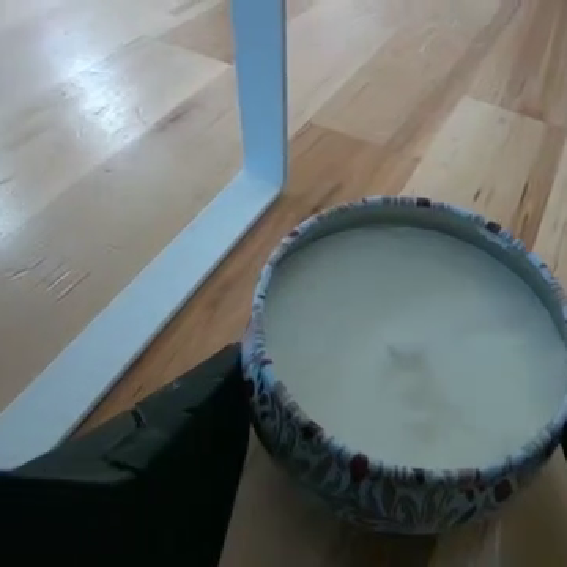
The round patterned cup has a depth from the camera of 73 mm.
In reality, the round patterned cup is 56 mm wide.
